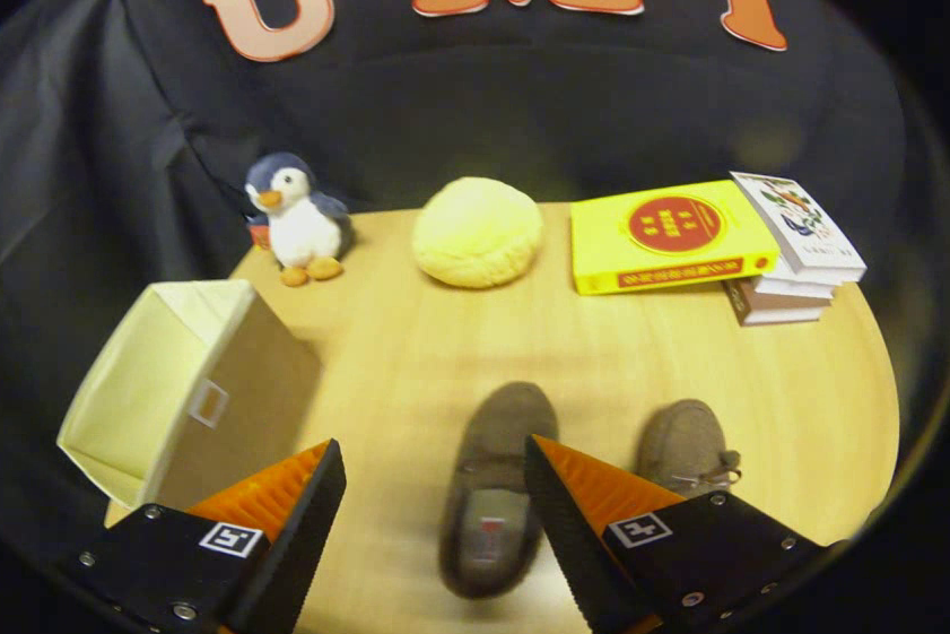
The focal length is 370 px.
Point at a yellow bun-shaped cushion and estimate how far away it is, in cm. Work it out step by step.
Pixel: (477, 227)
Opposite edges: (416, 218), (537, 248)
Size in the image = √((537 - 416)² + (248 - 218)²) = 125 px
Physical size ≈ 15.7 cm
Depth = focal length · physical size / size in the image = 370 · 15.7 / 125 = 46.5 cm
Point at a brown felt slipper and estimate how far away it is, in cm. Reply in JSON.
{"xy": [687, 462], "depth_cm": 20.4}
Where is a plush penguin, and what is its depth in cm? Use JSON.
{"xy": [311, 231], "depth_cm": 53.0}
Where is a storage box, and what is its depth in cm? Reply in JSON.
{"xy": [195, 391], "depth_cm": 24.0}
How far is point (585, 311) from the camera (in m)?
0.421
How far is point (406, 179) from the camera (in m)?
0.724
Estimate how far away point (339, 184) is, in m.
0.797
